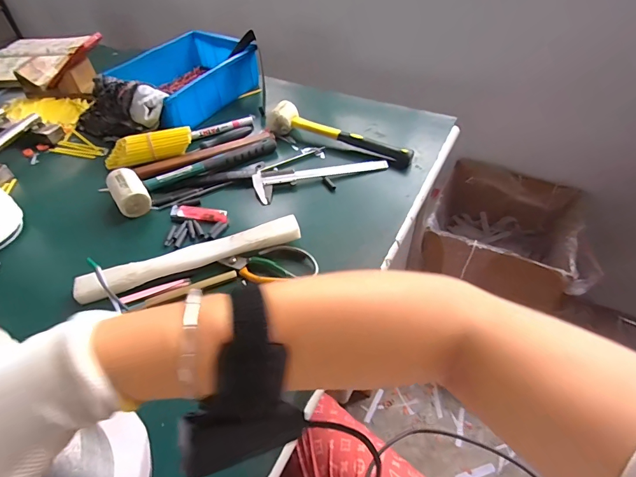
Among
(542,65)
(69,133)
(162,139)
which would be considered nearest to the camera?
(162,139)

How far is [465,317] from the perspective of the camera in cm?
21.2

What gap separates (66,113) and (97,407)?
0.883m

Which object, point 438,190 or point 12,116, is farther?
point 438,190

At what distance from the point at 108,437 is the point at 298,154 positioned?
0.531m

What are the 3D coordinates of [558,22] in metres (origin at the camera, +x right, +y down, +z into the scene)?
(0.656, -0.589, 1.060)

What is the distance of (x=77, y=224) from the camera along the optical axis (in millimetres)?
613

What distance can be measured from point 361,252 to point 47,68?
2.931 ft

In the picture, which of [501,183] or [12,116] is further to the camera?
[501,183]

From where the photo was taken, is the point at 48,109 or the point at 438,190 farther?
the point at 438,190

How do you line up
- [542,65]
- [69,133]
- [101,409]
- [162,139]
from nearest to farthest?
[101,409] < [162,139] < [69,133] < [542,65]

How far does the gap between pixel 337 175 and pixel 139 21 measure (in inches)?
65.59

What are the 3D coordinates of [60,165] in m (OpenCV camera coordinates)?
(-0.486, -0.138, 0.726)

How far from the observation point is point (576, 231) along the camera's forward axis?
981 mm

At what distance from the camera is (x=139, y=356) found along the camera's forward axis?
0.175 m

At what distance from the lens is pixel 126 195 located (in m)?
0.583

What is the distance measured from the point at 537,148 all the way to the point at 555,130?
0.078 meters

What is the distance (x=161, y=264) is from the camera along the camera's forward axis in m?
0.508

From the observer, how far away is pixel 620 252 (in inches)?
49.04

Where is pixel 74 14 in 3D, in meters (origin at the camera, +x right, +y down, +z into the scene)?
(-1.172, -1.081, 1.868)

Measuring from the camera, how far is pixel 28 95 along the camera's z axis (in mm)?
910

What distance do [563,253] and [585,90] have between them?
0.555 metres

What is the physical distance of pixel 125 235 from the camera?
1.942 feet
